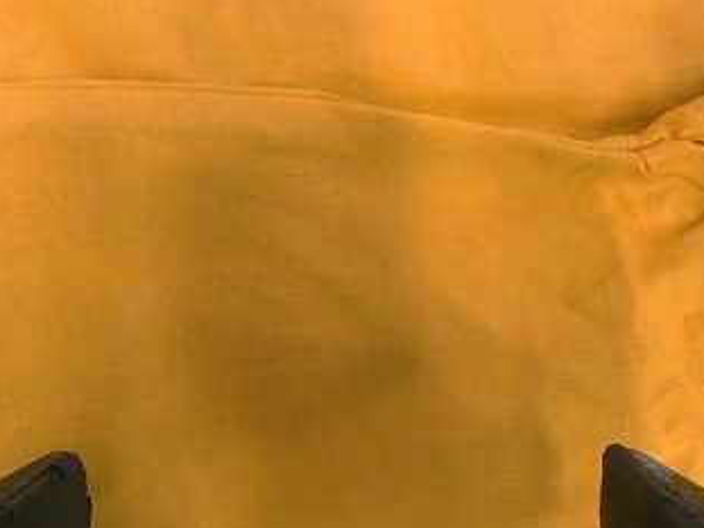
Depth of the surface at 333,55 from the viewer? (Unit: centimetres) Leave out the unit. 16.7
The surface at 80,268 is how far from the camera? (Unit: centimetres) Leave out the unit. 15.4
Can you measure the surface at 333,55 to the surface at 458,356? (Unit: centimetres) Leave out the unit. 6.0
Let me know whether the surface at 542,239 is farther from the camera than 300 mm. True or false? false
